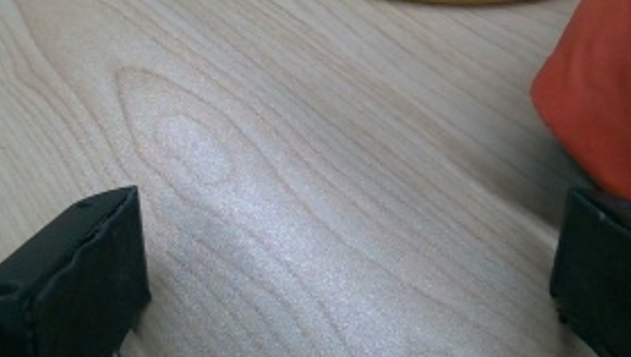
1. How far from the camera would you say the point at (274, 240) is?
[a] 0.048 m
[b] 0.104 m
[b]
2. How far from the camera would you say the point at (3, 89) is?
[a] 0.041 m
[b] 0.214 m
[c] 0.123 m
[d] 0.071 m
[c]
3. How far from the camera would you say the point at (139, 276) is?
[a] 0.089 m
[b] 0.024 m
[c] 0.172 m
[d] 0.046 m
[a]
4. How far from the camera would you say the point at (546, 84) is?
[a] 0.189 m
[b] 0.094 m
[b]
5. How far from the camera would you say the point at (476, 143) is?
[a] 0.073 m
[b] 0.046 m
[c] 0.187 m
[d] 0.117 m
[d]
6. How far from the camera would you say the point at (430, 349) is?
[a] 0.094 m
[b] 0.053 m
[a]
